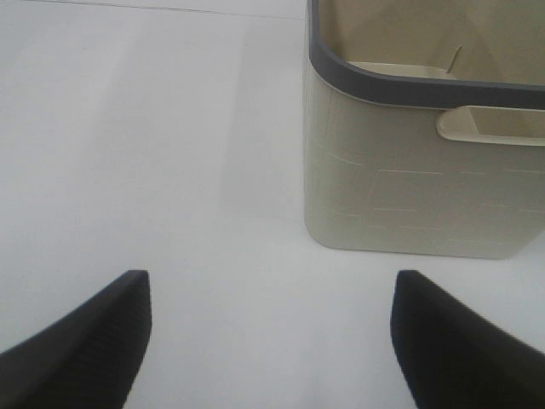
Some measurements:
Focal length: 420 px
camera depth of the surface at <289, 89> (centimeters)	57
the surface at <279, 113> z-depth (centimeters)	54
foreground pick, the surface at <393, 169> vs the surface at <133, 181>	surface at <393, 169>
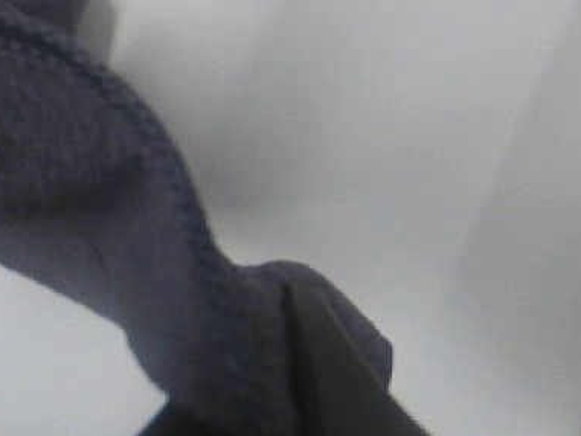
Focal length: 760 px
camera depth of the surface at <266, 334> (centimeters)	10
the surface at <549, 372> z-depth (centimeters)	44
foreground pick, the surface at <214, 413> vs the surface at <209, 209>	surface at <214, 413>
